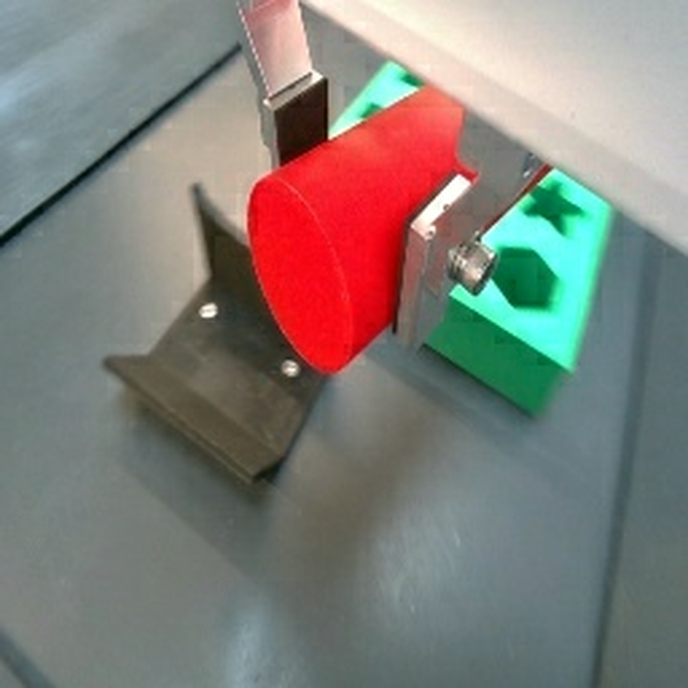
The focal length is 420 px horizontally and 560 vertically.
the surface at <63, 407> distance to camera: 29.3 centimeters
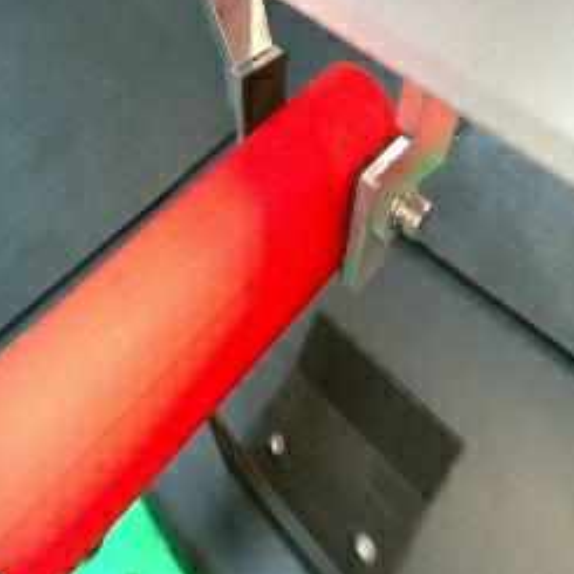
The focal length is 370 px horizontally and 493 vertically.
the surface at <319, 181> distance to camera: 12.3 centimeters
